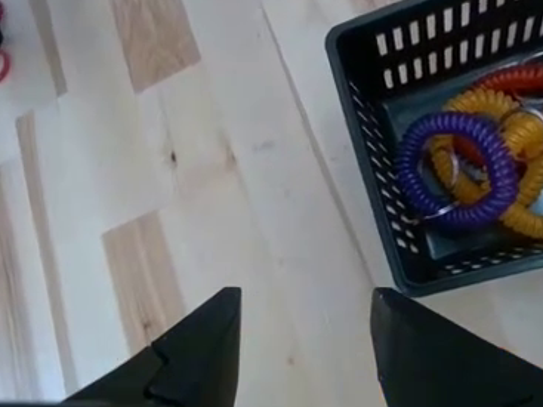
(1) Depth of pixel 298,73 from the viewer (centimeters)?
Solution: 26.1 cm
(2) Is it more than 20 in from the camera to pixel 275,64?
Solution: no
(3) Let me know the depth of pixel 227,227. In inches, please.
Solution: 9.9 in
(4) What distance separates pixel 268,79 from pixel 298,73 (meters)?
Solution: 0.017 m
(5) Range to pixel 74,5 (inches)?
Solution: 12.6 in
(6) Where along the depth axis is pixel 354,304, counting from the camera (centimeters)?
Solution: 22.5 cm
